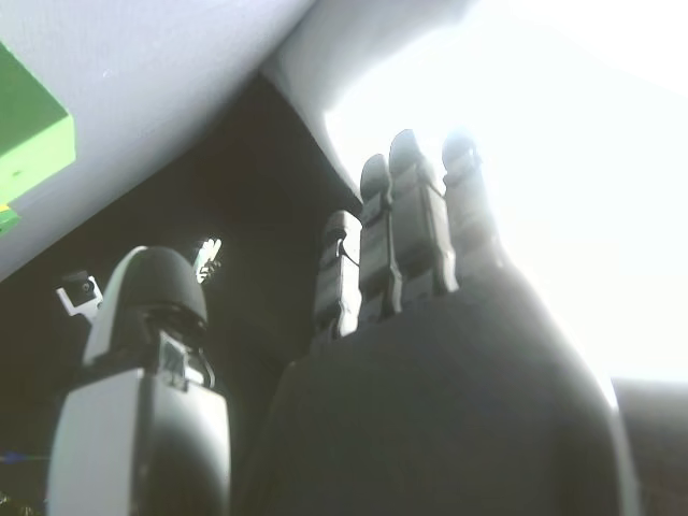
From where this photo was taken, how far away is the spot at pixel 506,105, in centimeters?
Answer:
42.2
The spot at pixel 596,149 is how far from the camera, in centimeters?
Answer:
40.1
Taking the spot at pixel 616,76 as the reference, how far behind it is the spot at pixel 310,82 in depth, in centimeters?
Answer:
18.4
